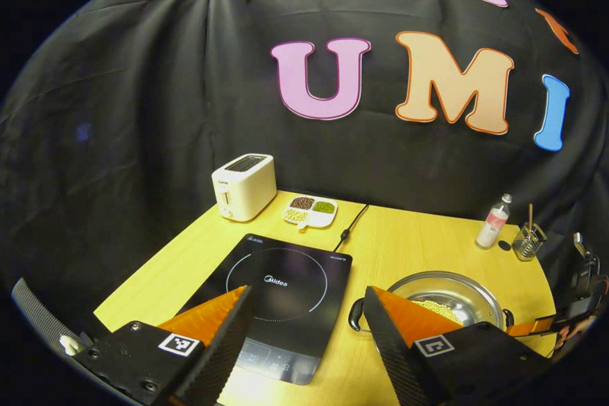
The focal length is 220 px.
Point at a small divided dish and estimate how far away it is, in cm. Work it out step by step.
Pixel: (311, 210)
Edge pixels: (283, 212), (336, 212)
Size in the image = 336 − 283 = 53 px
Actual size ≈ 15.7 cm
Depth = focal length × actual size / size in the image = 220 × 15.7 / 53 = 65.2 cm
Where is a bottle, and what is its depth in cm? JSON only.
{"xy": [499, 212], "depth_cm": 41.9}
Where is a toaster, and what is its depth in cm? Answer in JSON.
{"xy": [243, 179], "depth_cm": 56.7}
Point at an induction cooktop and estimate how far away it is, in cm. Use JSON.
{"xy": [296, 274], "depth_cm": 40.1}
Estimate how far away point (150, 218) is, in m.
0.64
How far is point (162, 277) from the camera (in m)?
0.41
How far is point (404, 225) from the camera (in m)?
0.61
